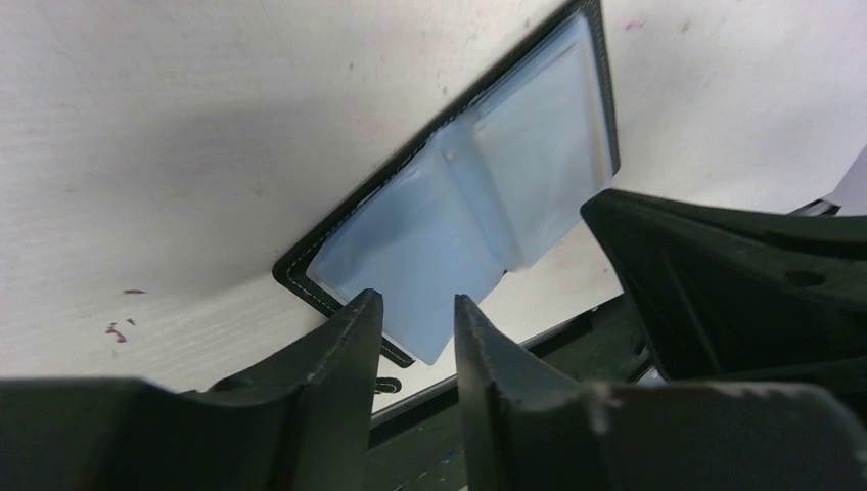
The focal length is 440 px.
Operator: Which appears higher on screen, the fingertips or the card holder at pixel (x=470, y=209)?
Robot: The card holder at pixel (x=470, y=209).
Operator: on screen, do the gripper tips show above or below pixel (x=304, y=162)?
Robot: Below.
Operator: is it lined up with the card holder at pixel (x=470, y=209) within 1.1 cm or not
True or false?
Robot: False
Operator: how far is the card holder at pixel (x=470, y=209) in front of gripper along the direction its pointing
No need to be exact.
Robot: Roughly 0.05 m.
